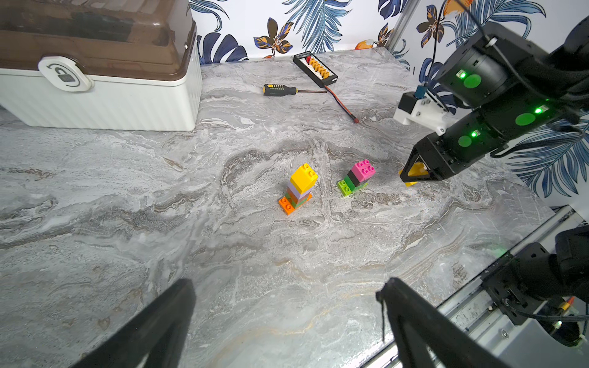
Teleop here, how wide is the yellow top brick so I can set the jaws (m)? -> The yellow top brick has a width of 0.040 m.
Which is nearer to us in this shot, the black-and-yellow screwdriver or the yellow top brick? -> Out of the black-and-yellow screwdriver and the yellow top brick, closest to the camera is the yellow top brick.
